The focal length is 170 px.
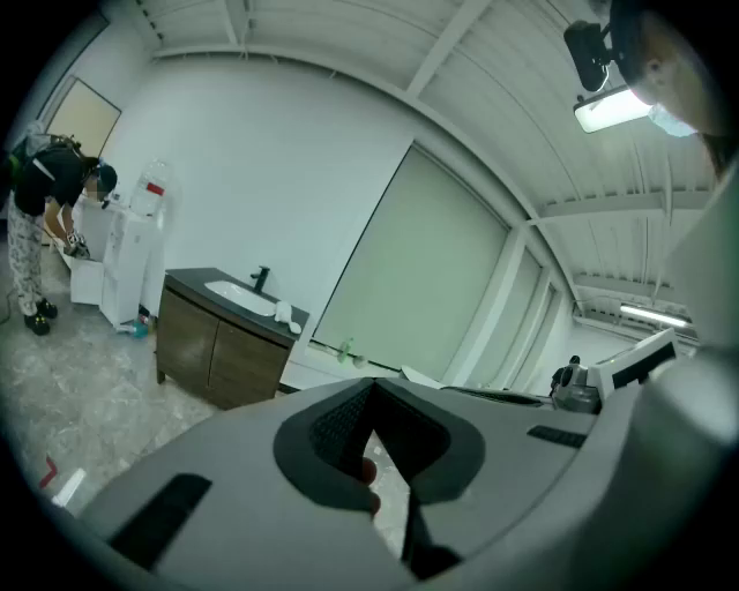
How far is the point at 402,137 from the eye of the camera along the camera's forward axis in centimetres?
116.2

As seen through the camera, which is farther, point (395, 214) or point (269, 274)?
point (395, 214)

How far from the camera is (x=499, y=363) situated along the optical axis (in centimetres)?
209.9

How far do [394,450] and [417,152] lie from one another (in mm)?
1994

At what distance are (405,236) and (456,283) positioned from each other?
2.454 feet

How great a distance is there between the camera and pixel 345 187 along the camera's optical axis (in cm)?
113.0

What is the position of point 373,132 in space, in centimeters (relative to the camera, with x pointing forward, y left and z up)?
(109.8, -1.3, 129.9)

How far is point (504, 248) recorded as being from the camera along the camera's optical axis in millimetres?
1825

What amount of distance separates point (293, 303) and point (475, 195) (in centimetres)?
208.6

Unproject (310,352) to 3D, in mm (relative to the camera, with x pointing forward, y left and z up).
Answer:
(1312, 494, -469)

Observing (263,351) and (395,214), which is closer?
(263,351)

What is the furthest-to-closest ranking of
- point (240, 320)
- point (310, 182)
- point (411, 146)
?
point (411, 146) → point (310, 182) → point (240, 320)

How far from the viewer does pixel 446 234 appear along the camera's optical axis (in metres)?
1.591

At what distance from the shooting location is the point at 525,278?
6.562ft

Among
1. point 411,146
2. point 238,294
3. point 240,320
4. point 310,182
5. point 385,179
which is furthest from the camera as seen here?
point 411,146

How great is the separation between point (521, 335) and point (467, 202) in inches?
81.44

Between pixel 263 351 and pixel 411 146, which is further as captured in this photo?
pixel 411 146

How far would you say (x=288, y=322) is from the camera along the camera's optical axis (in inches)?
32.75

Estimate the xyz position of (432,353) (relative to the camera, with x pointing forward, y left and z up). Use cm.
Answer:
(178.2, -65.7, -65.0)

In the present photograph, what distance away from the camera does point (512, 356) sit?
6.878 ft

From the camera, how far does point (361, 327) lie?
4.990 ft

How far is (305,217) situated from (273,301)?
0.610m

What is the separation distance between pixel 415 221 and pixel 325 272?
93.2cm
